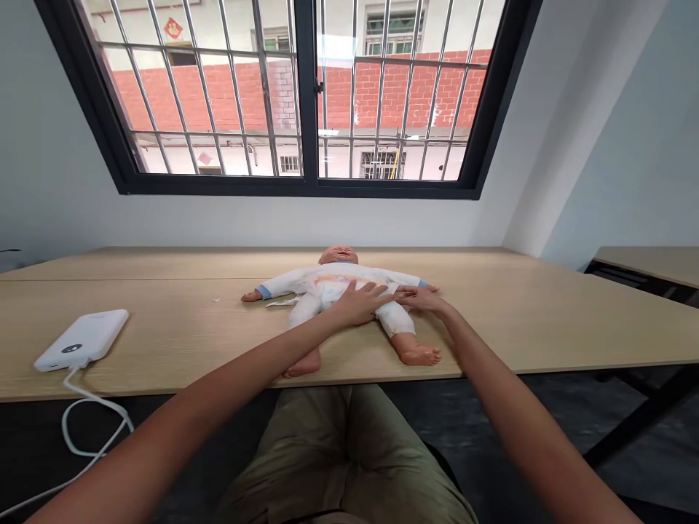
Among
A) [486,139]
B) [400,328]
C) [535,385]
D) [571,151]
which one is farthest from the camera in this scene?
[535,385]

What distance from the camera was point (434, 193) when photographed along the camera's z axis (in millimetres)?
988

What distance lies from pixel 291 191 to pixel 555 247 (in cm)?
112.2

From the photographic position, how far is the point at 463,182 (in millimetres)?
978

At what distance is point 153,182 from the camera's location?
853mm

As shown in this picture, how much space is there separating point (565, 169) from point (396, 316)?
0.982m

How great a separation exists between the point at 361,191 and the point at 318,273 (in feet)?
2.037

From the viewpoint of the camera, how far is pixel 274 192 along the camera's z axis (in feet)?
2.964

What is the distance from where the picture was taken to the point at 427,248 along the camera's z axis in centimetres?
122.0

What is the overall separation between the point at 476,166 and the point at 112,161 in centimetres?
136.1

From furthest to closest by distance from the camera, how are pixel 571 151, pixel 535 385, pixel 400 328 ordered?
1. pixel 535 385
2. pixel 571 151
3. pixel 400 328

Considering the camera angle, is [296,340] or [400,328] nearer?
[296,340]

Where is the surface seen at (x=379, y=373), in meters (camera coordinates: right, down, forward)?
(0.045, 0.222, 0.349)

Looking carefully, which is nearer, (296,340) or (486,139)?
(296,340)

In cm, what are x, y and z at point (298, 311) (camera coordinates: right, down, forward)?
(-9.4, 12.1, 42.4)

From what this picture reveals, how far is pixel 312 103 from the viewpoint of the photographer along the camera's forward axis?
76.4cm

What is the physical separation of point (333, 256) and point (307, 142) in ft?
1.951

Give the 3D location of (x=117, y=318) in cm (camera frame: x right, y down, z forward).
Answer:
(-44.6, 14.3, 43.7)

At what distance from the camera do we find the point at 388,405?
45.9cm

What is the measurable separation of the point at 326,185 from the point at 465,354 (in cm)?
88.3

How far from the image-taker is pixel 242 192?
2.937 ft

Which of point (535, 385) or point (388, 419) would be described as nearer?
point (388, 419)

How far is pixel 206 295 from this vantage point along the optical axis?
565 millimetres
